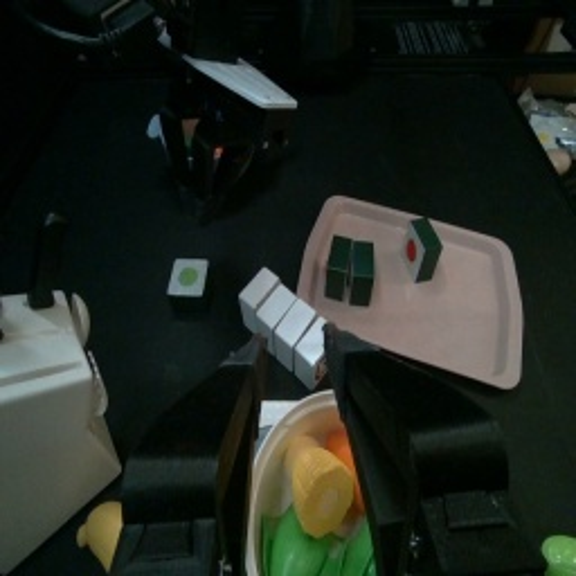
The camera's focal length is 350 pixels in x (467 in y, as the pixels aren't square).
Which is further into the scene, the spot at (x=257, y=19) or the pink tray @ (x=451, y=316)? the spot at (x=257, y=19)
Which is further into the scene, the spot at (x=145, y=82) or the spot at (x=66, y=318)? the spot at (x=145, y=82)
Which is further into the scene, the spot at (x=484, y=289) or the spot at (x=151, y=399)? the spot at (x=484, y=289)
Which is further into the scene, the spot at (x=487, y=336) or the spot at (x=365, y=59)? the spot at (x=365, y=59)
